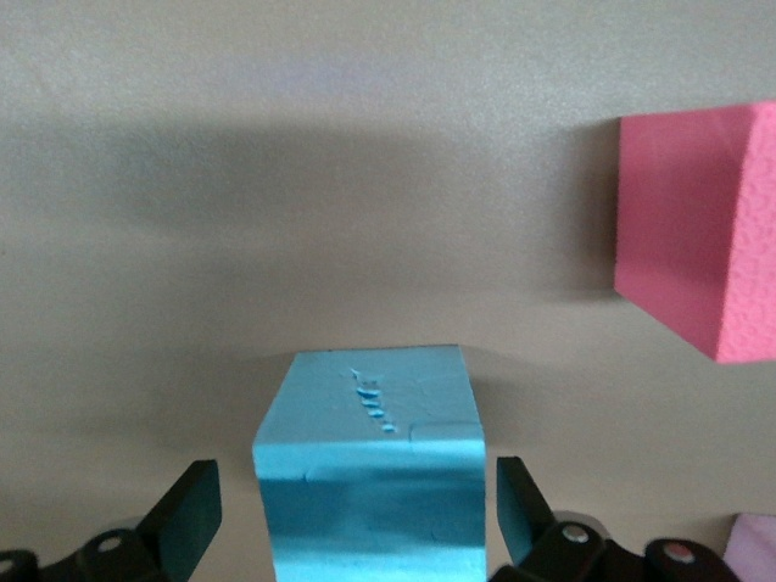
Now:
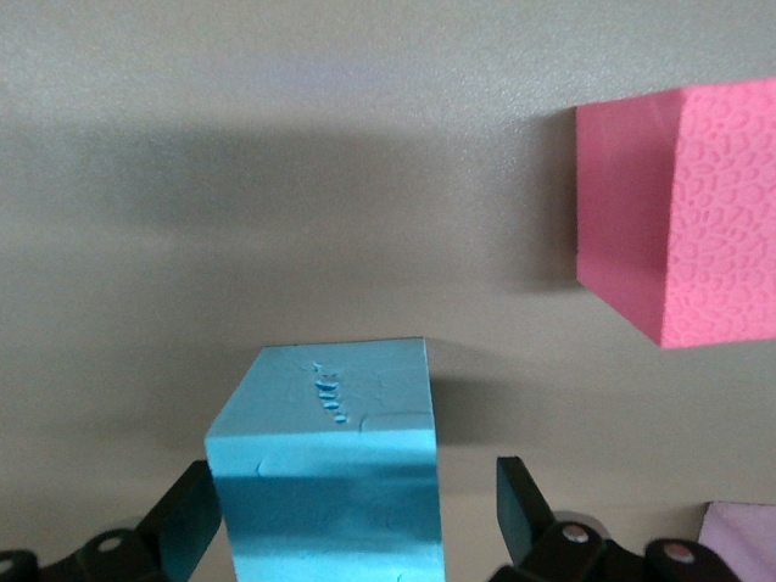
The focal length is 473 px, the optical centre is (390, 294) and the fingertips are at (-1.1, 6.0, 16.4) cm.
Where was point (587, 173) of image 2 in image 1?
[632, 184]
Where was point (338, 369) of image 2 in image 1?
[377, 376]
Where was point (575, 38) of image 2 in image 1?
[623, 49]
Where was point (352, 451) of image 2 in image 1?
[400, 460]
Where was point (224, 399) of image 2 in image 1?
[265, 406]
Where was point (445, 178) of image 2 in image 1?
[486, 186]
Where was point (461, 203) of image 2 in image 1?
[501, 212]
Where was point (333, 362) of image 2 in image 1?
[370, 369]
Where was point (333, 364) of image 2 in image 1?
[371, 371]
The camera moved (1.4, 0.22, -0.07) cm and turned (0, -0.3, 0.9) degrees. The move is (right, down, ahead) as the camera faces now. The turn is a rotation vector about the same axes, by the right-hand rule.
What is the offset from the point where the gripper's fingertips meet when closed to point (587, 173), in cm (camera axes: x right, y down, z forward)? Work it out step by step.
Match in image 1: (632, 184)
Lens distortion: small
Corrected for the turn = (632, 184) rotated by (0, 0.3, -0.9) degrees = (633, 180)
Parallax in x = 633 - 587 = 46 px
Pixels from centre = 633 - 390 = 243 px
Depth = (focal length * move right - pixels from centre * move ahead) / parallax = (473 * 1.4 - 243 * (-0.07)) / 46 = (662.2 - (-17.01)) / 46 = 679.21 / 46 = 14.8 cm
Right of the camera = (x - centre x) * depth / focal length = (587 - 390) * 14.8 / 473 = 6.2 cm
Down from the camera = (y - centre y) * depth / focal length = (173 - 294) * 14.8 / 473 = -3.8 cm
Offset = (right, down, depth) - fingertips = (6.2, -3.8, 14.8) - (-1.1, 6.0, 16.4) = (7.3, -9.8, -1.6) cm
Would closing now pinch that exact spot? no
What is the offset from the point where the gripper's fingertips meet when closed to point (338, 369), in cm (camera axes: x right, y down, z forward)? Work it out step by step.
Match in image 1: (377, 376)
Lens distortion: small
Corrected for the turn = (377, 376) rotated by (0, 0.3, -0.9) degrees = (381, 376)
Parallax in x = 381 - 338 = 43 px
Pixels from centre = 381 - 390 = -9 px
Depth = (focal length * move right - pixels from centre * move ahead) / parallax = (473 * 1.4 - (-9) * (-0.07)) / 43 = (662.2 - 0.63) / 43 = 661.57 / 43 = 15.4 cm
Right of the camera = (x - centre x) * depth / focal length = (338 - 390) * 15.4 / 473 = -1.7 cm
Down from the camera = (y - centre y) * depth / focal length = (369 - 294) * 15.4 / 473 = 2.4 cm
Offset = (right, down, depth) - fingertips = (-1.7, 2.4, 15.4) - (-1.1, 6.0, 16.4) = (-0.6, -3.6, -1.0) cm
Would closing now pinch that exact spot? no
